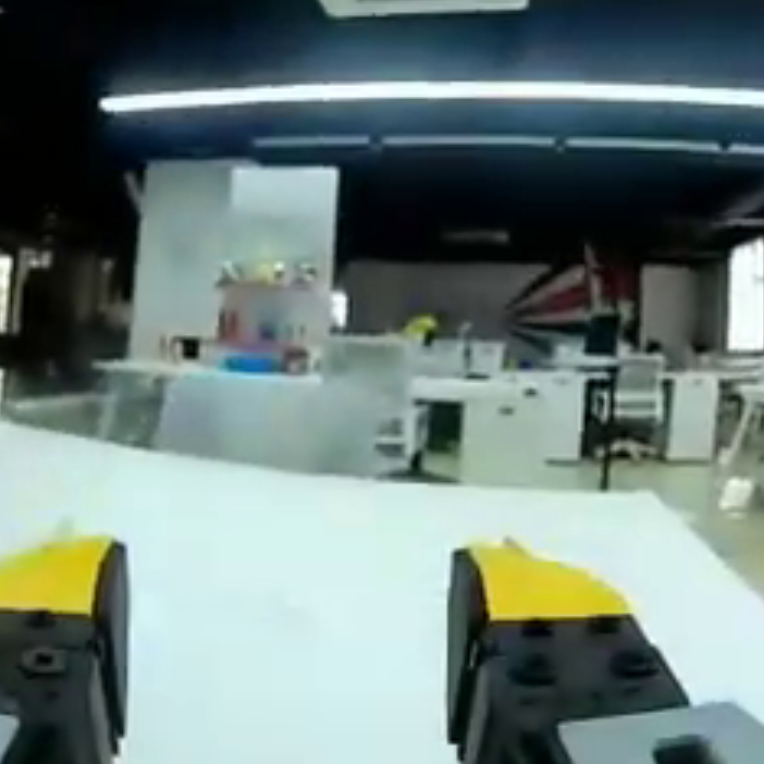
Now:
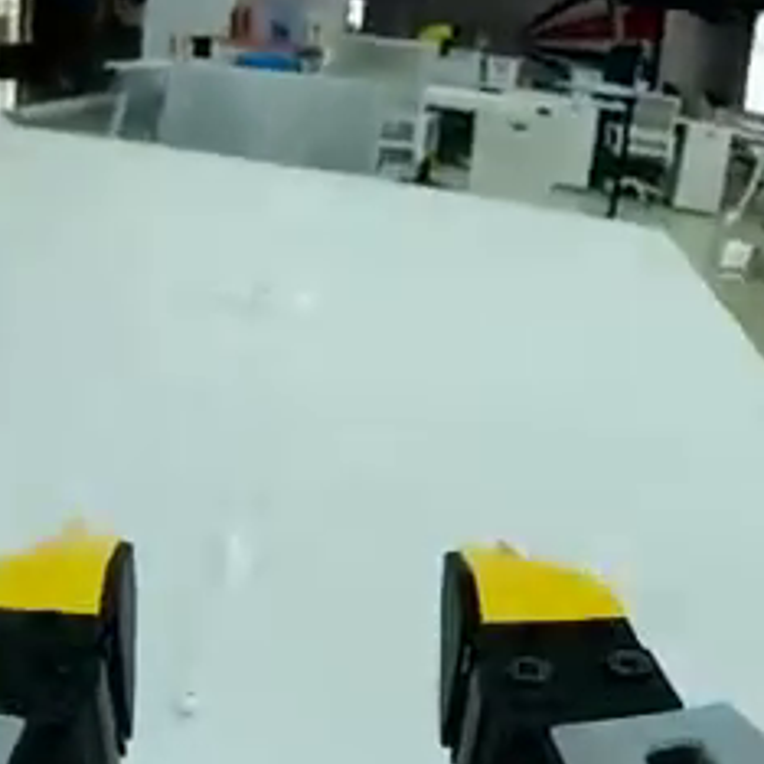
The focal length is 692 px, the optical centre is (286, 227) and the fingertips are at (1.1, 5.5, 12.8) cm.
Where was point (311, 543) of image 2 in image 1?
out of view
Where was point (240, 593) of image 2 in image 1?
out of view
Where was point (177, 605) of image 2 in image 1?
out of view
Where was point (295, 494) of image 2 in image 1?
[319, 758]
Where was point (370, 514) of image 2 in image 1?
[385, 760]
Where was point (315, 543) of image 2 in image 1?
out of view
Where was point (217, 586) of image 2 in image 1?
out of view
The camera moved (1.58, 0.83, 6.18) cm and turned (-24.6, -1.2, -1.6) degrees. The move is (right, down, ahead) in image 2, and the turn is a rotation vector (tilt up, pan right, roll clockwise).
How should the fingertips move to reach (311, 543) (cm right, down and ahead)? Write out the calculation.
Match in image 1: out of view, so can't triangulate
Estimated depth ≈ 31.2 cm
Right of the camera ≈ 1.2 cm
Down from the camera ≈ 15.4 cm
Offset = (right, down, depth) − fingertips = (1.2, 15.4, 31.2) − (1.1, 5.5, 12.8) = (0.1, 9.9, 18.4) cm
Between the fingers? no
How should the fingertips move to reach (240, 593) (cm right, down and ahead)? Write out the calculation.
Match in image 1: out of view, so can't triangulate
Estimated depth ≈ 27.4 cm
Right of the camera ≈ -2.0 cm
Down from the camera ≈ 16.1 cm
Offset = (right, down, depth) − fingertips = (-2.0, 16.1, 27.4) − (1.1, 5.5, 12.8) = (-3.1, 10.6, 14.6) cm
Between the fingers? no
